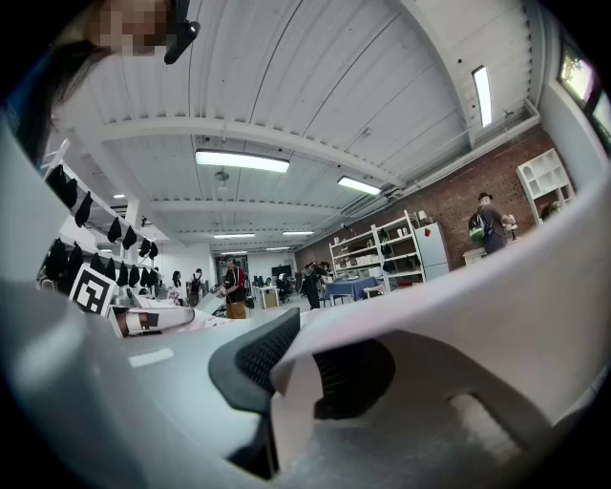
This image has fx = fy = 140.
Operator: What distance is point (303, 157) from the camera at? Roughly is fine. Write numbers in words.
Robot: Two hundred twelve centimetres.
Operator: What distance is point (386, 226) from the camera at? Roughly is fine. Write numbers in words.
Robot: Three hundred twenty-eight centimetres.
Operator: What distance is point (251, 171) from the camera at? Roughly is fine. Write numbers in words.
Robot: Two hundred twenty-one centimetres.
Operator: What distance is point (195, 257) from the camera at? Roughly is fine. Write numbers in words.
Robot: Four hundred six centimetres.
